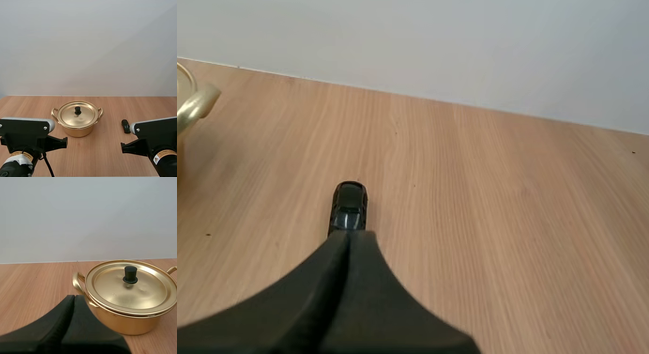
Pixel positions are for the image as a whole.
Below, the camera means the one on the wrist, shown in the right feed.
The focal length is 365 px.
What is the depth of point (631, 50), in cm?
44.7
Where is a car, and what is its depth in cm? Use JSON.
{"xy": [348, 205], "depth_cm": 27.1}
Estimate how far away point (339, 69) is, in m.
0.47
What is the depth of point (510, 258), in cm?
28.7
